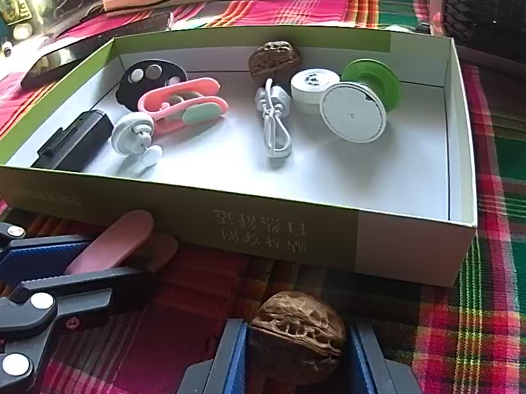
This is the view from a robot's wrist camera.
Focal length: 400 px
Question: Quick one: depth of the walnut located at 297,338? Roughly is fine. Spell it out.
Answer: eleven centimetres

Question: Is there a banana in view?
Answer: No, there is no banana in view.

Question: Width of the walnut located at 297,338 please. Roughly is fine. Spell it out.
Answer: three centimetres

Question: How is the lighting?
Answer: Bright light comes from the upper left, leaving the lower part of the scene darker.

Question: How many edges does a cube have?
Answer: A cube has twelve edges.

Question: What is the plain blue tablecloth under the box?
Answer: The cloth is plaid, mostly red and green.

